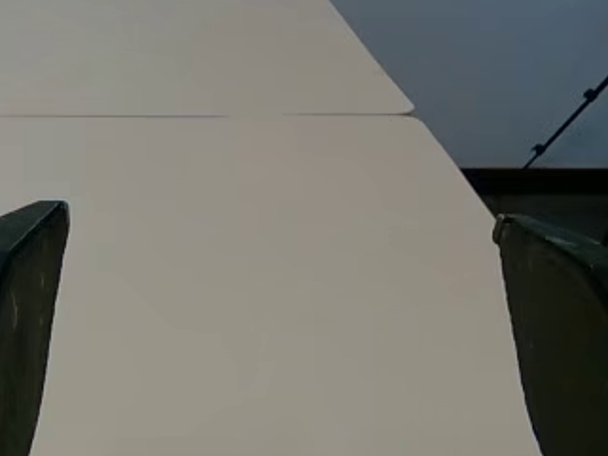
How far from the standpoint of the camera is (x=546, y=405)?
0.11 metres

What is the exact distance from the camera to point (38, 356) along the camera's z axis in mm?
105

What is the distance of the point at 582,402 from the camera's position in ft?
0.33

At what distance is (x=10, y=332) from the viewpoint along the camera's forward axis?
91 mm

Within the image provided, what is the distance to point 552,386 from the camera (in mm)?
107

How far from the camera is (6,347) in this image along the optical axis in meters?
0.09

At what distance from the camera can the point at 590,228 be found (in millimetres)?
1700

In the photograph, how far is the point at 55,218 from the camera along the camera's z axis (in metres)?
0.11
